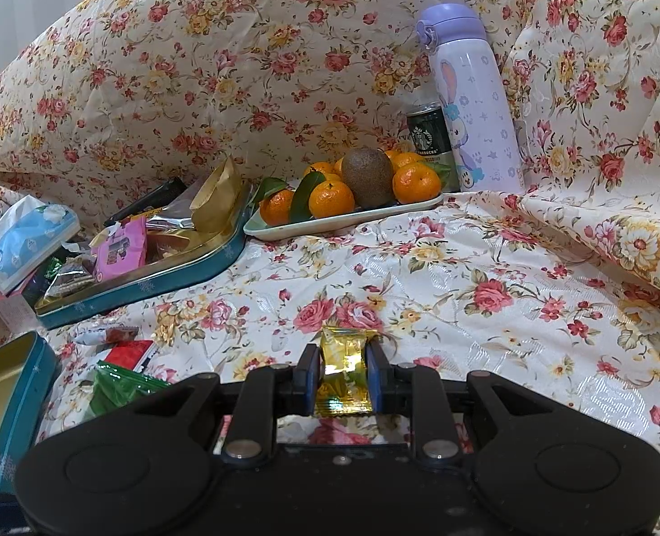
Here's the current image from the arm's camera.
Q1. Is the distance from the camera to the purple bottle at (471, 101) greater than the distance to the gold foil-wrapped candy at (343, 372)? Format: JSON
A1. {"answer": true}

Q2. Is the distance from the camera to pixel (451, 55) greater than the distance to the teal tin lid at (163, 282)? Format: JSON
A2. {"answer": false}

Q3. Is the distance from the camera to the kiwi at (368, 177) greater than the distance to pixel (246, 136)? Format: JSON
A3. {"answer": false}

Q4. Is the distance from the camera to pixel (413, 237) greater than the distance to the can at (428, 133)? Format: JSON
A4. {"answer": false}

